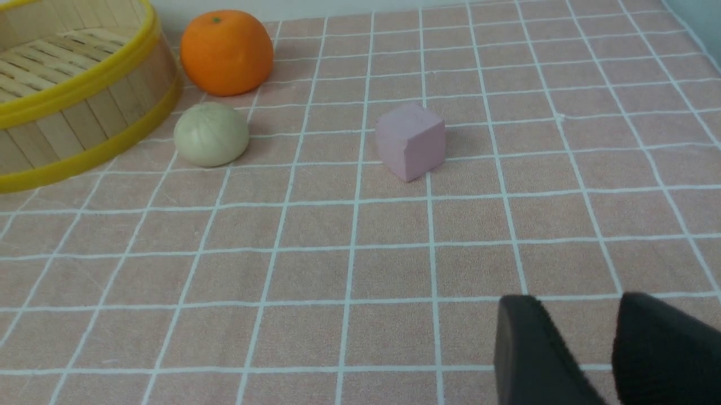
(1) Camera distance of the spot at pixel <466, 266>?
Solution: about 29.3 cm
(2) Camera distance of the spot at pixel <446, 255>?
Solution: about 30.1 cm
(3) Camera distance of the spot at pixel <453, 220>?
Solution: about 31.9 cm
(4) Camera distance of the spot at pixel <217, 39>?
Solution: about 41.8 cm
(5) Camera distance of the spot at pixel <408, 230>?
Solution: about 31.7 cm
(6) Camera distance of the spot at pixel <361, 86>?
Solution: about 44.4 cm
